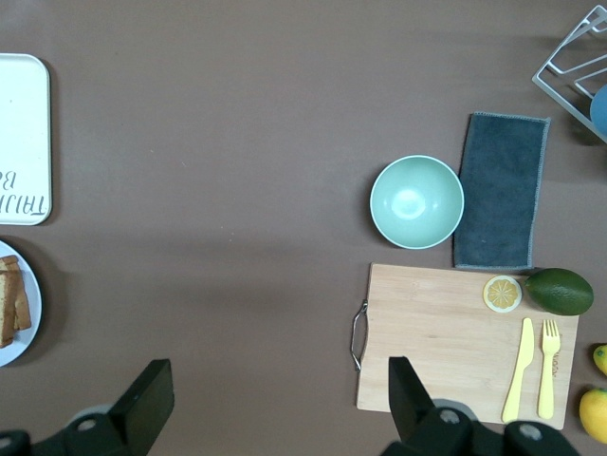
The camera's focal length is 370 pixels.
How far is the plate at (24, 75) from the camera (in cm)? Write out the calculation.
True size ≈ 26.7 cm
Edge pixels: (25, 54), (25, 224)
Size in pixels = 224 − 54 = 170 px
Distance from the camera = focal length × true size ÷ size in pixels = 370 × 26.7 ÷ 170 = 58.1 cm
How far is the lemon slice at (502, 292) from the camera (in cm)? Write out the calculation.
True size ≈ 5.7 cm
Edge pixels: (489, 306), (515, 280)
Size in pixels = √((515 − 489)² + (306 − 280)²) = 37 px
Distance from the camera = focal length × true size ÷ size in pixels = 370 × 5.7 ÷ 37 = 57.0 cm
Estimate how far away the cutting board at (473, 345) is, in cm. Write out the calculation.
True size ≈ 32.7 cm
Edge pixels: (367, 335), (572, 356)
Size in pixels = √((572 − 367)² + (356 − 335)²) = 206 px
Distance from the camera = focal length × true size ÷ size in pixels = 370 × 32.7 ÷ 206 = 58.7 cm
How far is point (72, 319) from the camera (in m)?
0.60
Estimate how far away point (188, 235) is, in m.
0.59
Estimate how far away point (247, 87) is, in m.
0.57
